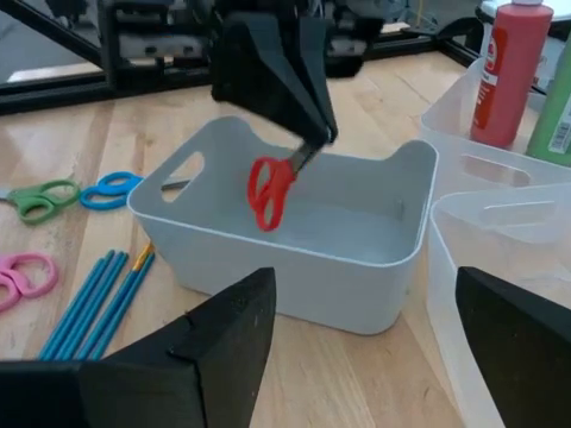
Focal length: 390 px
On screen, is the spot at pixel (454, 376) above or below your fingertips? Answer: below
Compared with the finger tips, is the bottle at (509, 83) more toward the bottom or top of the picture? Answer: top
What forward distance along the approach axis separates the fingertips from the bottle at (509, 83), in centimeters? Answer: 30.2 cm
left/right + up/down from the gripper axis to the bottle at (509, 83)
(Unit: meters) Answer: right: 0.167 m; up: 0.045 m
